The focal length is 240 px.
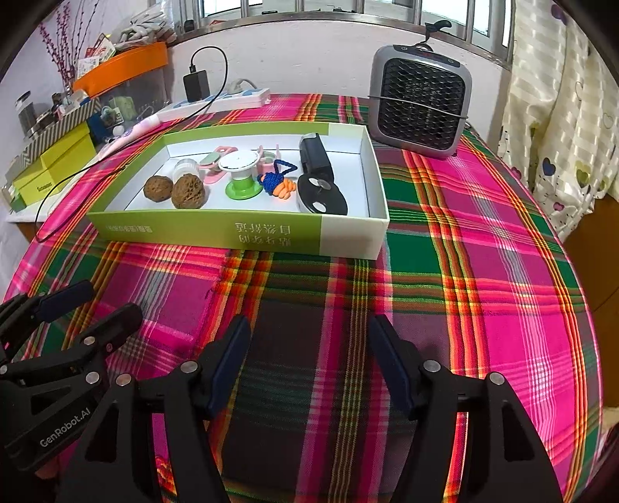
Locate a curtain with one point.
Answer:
(561, 116)

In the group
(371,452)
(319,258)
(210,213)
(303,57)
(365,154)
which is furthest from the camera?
(303,57)

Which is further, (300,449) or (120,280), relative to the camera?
(120,280)

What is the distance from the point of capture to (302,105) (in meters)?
0.37

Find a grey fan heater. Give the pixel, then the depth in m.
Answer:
(420, 105), 0.193 m

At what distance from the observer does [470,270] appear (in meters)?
0.14

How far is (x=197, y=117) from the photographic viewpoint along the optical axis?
0.36 metres

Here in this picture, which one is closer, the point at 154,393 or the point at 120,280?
the point at 154,393

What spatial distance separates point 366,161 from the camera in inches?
7.64

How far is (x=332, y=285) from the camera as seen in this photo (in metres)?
0.14

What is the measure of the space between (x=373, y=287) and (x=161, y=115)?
52.7cm

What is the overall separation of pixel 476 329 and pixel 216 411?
5.68 inches

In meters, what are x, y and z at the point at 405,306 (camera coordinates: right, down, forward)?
(0.057, 0.027, 0.128)

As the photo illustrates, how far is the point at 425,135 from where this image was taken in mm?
218

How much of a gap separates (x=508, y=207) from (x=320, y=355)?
0.26 meters

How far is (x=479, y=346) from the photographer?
0.11 m

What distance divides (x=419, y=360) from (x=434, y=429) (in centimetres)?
3.3

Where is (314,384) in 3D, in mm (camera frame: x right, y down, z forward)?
(3, 60, 104)

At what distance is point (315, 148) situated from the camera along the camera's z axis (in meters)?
0.19
